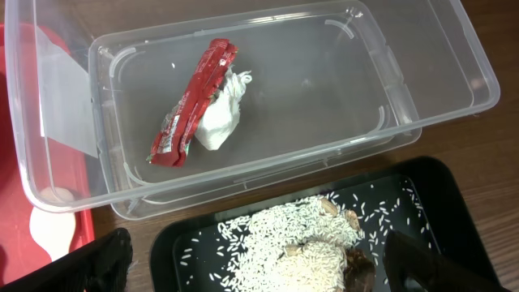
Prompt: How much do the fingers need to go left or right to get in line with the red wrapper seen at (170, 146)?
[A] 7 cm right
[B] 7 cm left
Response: B

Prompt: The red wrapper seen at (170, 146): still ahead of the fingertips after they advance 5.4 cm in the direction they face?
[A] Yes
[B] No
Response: A

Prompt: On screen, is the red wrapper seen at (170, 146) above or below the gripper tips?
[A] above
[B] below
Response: A

